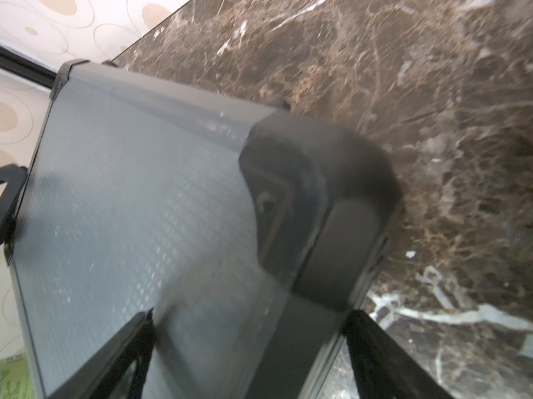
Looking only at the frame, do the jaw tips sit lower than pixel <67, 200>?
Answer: yes
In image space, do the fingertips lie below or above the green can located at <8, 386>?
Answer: above
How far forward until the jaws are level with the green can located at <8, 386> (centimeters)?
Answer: 10.8
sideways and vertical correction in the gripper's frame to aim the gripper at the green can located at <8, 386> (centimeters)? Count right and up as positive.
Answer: -32.5, -27.5
